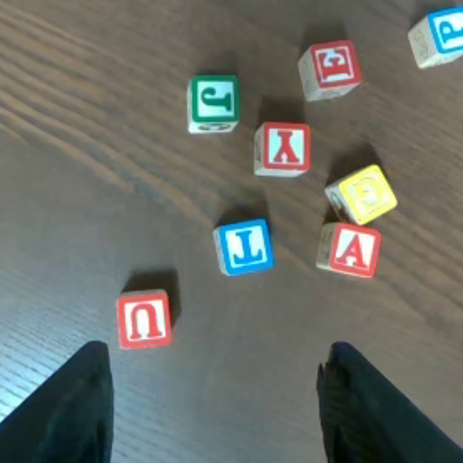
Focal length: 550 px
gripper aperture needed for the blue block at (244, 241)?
32 millimeters
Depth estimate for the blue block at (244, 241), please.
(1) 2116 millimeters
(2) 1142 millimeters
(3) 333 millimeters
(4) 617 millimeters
3
